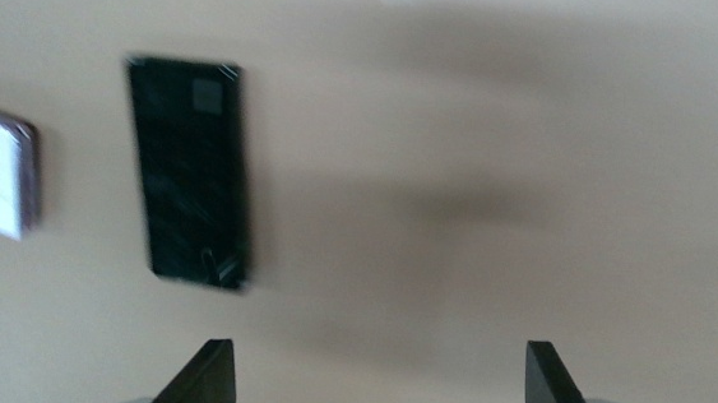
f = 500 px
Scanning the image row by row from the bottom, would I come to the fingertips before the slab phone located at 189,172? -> Yep.
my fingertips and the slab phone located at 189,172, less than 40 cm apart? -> yep
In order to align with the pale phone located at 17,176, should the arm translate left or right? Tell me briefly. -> Left, I think.
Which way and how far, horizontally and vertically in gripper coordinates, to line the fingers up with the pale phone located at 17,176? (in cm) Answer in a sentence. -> The gripper should go 26.2 cm left and 3.9 cm up.
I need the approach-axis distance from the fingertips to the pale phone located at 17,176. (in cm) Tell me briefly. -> 17.7 cm forward.
